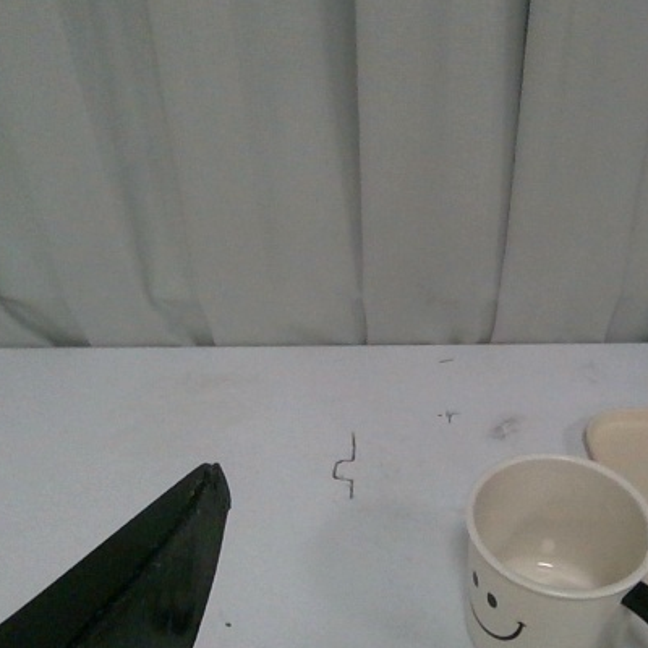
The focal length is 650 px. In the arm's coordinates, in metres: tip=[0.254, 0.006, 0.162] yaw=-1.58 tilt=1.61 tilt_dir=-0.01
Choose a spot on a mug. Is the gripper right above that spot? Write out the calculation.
Mug: pixel (561, 530)
Going straight down, the gripper lands: below the image
Offset right in the image ≈ 0.082 m
Offset up in the image ≈ 0.212 m
Image right, in the arm's axes = (cos(yaw), sin(yaw)) = (cos(-1.58), sin(-1.58)) = (-0.009, -1.000)
Image up, in the arm's axes = (-sin(yaw), cos(yaw)) = (1.000, -0.009)
Move = offset right × image right + offset up × image up = 0.082 × (-0.009, -1.000) + 0.212 × (1.000, -0.009) = (0.211, -0.084) m
Target = tip + move = (0.254, 0.006) + (0.211, -0.084) = (0.465, -0.078) m
Distance to move = √(0.211² + (-0.084)²) = 0.227 m
Lined up (within 0.02 m)? 0.227 ≥ 0.02, so no
